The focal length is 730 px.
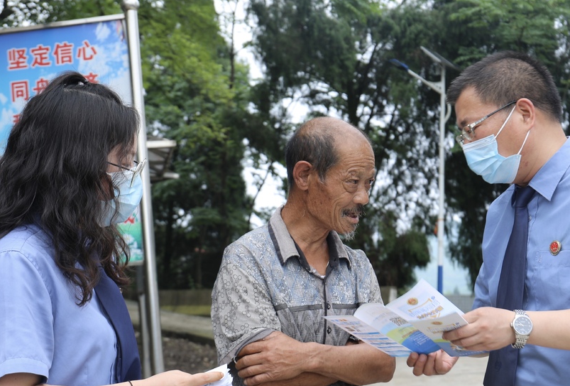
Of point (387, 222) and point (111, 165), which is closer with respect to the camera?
point (111, 165)

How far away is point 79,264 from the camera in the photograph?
179 cm

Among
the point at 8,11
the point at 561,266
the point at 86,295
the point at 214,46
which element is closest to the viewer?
the point at 86,295

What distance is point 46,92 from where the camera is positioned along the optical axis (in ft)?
6.07

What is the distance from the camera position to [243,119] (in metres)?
18.9

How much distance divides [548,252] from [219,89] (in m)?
12.5

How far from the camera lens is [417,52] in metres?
20.9

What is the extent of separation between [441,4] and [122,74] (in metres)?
18.2

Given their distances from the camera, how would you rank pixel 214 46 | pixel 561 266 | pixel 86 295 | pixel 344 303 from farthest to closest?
pixel 214 46, pixel 344 303, pixel 561 266, pixel 86 295

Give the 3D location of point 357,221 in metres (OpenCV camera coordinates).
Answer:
(0.26, 0.10, 2.61)

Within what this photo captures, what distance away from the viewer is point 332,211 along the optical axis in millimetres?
2561

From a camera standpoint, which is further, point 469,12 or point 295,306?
point 469,12

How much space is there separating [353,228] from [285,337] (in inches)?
19.7

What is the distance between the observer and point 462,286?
21.3 meters

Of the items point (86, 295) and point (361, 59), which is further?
point (361, 59)

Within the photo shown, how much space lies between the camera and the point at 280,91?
20037 mm

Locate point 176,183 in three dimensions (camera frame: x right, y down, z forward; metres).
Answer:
(-2.78, -0.25, 18.94)

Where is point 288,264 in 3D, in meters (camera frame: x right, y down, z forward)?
(0.01, 0.25, 2.53)

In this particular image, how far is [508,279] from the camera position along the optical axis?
228 cm

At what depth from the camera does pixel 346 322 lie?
87.2 inches

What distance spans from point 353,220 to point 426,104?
19.6 meters

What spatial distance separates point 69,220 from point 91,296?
7.6 inches

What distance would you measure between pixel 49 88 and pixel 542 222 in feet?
4.92
